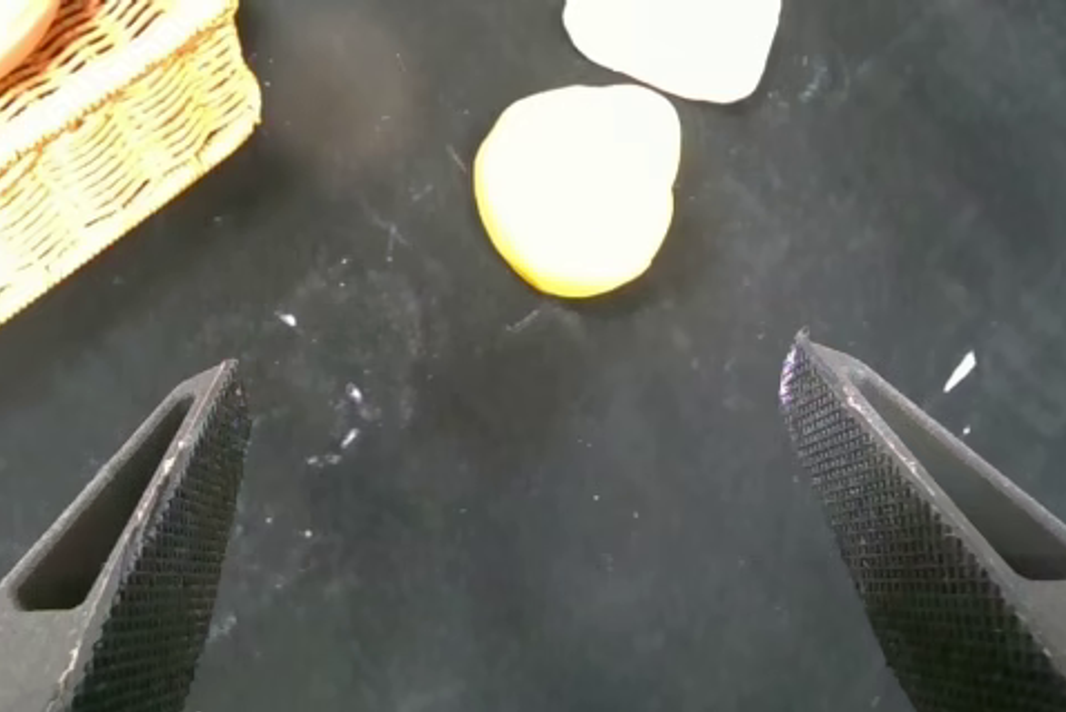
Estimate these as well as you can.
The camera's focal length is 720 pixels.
In reality, the yellow pear-shaped fruit at column 576, row 159 is 67 mm wide.
From where the picture was taken, the yellow pear-shaped fruit at column 576, row 159 is about 246 mm away.
